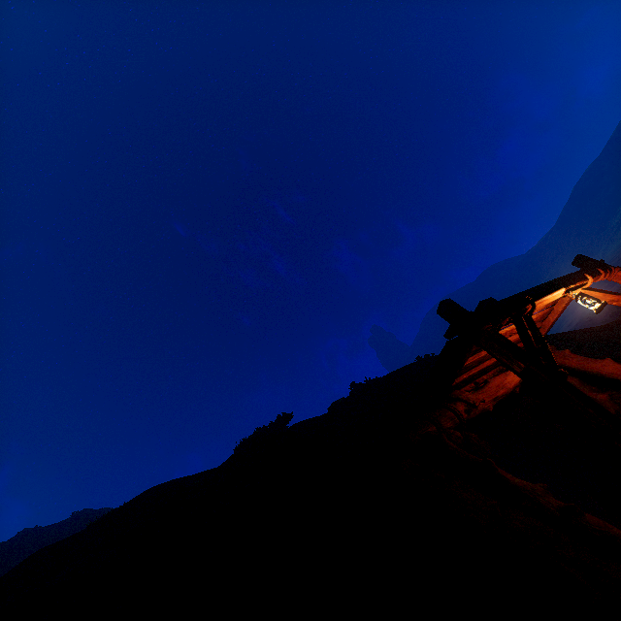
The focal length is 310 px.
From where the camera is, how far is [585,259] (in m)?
6.66

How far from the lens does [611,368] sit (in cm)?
665

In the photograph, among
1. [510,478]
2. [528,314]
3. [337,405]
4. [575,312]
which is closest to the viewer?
[510,478]

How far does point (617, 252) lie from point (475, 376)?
70314 millimetres

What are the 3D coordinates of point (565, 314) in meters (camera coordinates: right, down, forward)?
(47.66, 0.82, 58.09)

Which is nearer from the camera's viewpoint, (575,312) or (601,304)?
(601,304)

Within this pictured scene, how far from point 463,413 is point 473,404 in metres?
0.26

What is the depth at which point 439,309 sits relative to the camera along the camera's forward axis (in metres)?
4.50

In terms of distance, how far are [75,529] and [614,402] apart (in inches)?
1387

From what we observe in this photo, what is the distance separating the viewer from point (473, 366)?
5.90m

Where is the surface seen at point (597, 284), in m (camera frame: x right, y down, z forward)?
(46.63, -4.18, 50.50)

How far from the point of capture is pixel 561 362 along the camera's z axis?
289 inches

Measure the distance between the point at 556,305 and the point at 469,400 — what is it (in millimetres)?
3229

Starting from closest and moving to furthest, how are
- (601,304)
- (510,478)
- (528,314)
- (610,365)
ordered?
(510,478)
(528,314)
(601,304)
(610,365)

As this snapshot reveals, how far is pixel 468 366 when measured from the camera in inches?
225

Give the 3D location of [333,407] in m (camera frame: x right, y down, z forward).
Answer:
(0.77, 3.25, 10.45)

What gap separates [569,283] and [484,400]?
98.9 inches

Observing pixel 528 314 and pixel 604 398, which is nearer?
pixel 528 314

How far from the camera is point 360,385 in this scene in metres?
12.3

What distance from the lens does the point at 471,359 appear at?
5734mm

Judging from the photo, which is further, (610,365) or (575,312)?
(575,312)

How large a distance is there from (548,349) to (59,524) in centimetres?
3698

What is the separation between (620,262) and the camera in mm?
45469
